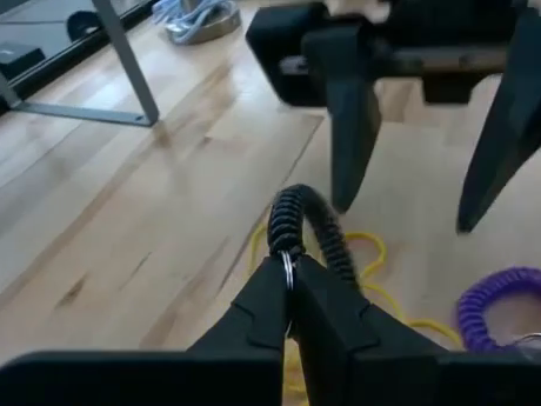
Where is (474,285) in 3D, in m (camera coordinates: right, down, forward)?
(0.092, 0.037, 0.174)

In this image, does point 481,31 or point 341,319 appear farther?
point 481,31

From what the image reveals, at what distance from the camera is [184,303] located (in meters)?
0.198

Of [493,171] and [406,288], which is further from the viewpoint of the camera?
[406,288]

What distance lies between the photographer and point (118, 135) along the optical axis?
1.108ft

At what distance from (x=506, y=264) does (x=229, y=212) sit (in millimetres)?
151

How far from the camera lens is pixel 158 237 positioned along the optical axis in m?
0.236

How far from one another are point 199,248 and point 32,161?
0.701ft

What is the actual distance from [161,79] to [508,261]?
36.3 cm

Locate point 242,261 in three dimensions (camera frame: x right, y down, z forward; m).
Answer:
(-0.016, 0.033, 0.212)

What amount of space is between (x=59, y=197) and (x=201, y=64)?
22.0cm

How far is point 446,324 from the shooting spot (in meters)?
0.168

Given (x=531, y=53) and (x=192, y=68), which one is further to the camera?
(x=192, y=68)

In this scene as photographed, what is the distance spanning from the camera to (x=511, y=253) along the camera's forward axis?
0.618 ft

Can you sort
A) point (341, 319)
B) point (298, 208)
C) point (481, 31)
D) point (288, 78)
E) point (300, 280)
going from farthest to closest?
point (288, 78) > point (481, 31) > point (298, 208) > point (300, 280) > point (341, 319)

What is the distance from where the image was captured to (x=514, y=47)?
0.134 metres

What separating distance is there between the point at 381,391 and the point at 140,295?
0.590ft

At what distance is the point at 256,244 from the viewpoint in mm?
219

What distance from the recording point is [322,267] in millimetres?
98

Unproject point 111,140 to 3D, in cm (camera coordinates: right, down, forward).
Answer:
(-14.3, -5.6, 33.5)

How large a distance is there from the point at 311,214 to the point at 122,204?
177 millimetres

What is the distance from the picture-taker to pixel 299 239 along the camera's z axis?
0.111 metres

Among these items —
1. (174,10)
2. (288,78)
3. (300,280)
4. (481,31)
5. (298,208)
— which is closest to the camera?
(300,280)
